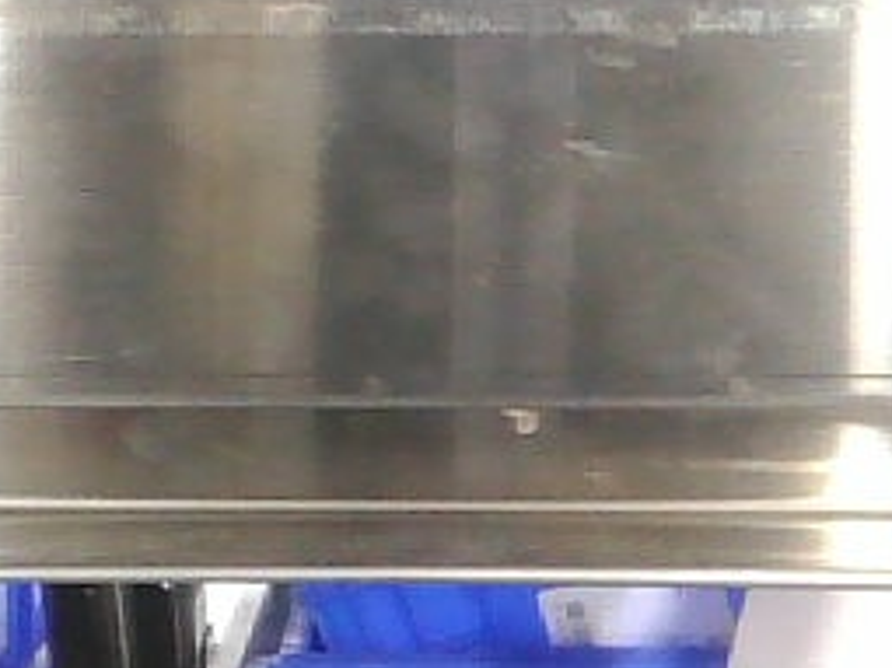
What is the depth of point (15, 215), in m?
0.269
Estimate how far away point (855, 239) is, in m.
0.264
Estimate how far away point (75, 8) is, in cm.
26.1
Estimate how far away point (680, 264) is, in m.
0.267
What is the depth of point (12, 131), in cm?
26.5
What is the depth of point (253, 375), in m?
0.275
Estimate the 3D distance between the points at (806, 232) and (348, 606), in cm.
69.4
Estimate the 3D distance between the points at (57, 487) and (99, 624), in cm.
96.8
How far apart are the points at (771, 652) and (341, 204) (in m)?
0.643
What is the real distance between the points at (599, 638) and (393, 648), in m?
0.112
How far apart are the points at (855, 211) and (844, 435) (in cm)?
5.5
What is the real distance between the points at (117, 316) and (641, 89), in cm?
9.0
